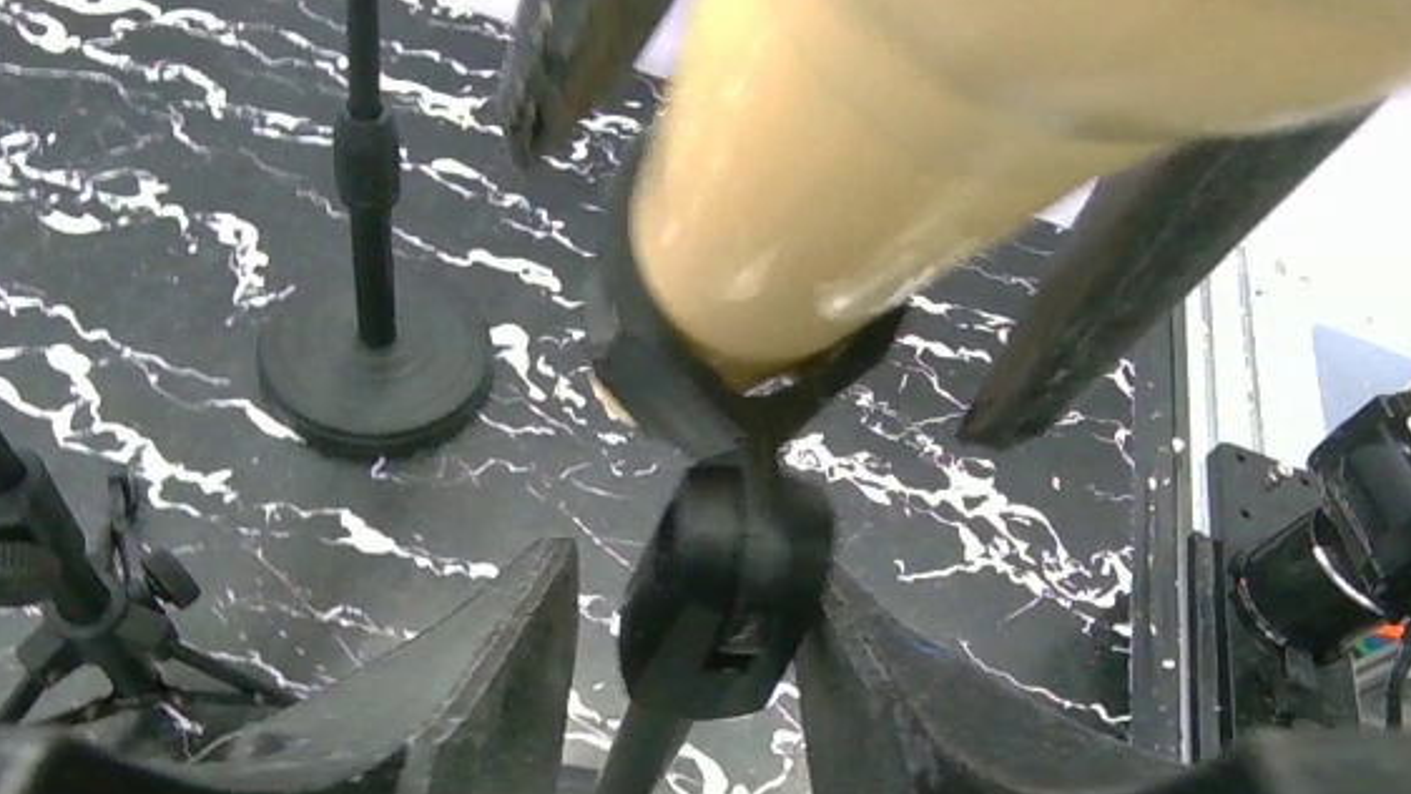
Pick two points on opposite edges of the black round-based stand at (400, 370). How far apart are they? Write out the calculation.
Real size ≈ 10.4 cm
Opposite edges: (263, 387), (492, 360)
Apparent size = √((492 - 263)² + (387 - 360)²) = 231 px
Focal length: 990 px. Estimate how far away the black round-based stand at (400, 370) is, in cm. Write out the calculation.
Depth = focal length × real size / apparent size = 990 × 10.4 / 231 = 44.6 cm
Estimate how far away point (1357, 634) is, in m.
0.475
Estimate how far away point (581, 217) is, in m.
0.567
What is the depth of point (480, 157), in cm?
57.9
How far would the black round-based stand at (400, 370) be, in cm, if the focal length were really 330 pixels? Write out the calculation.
Depth = focal length × real size / apparent size = 330 × 10.4 / 231 = 14.9 cm
